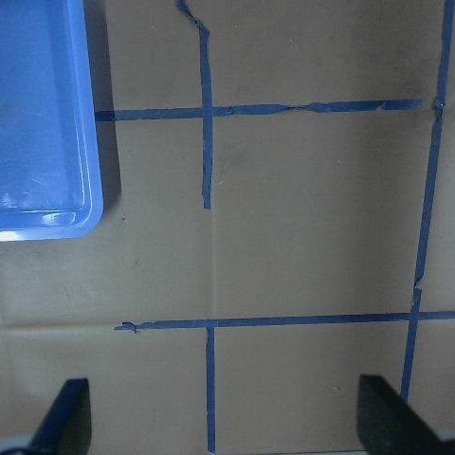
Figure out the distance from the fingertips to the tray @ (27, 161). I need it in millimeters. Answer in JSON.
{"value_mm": 377}
